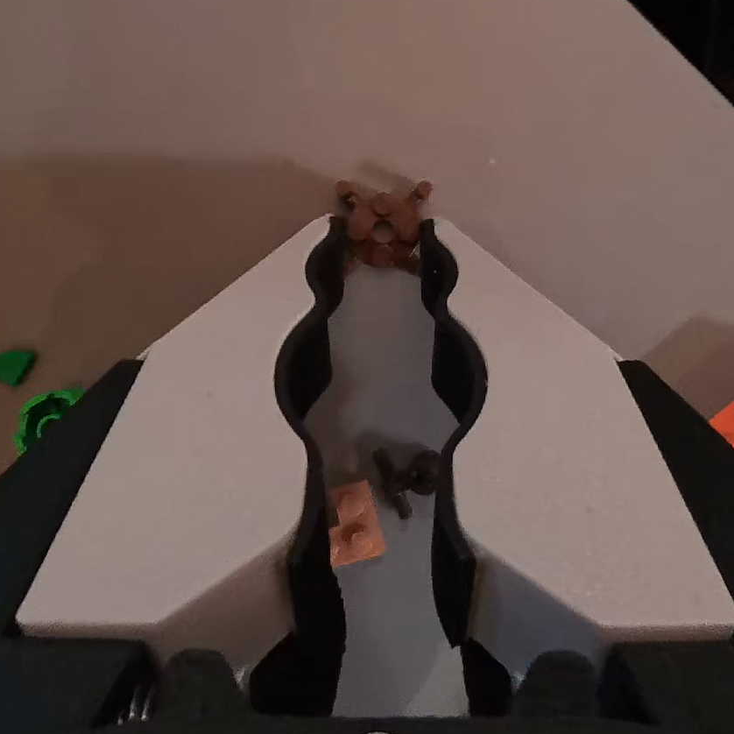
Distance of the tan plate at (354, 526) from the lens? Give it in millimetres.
157 mm
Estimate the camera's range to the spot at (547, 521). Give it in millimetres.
75 mm
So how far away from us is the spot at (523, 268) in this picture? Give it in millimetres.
153 mm
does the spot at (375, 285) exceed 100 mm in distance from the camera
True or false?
true
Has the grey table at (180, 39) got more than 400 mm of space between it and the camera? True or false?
false
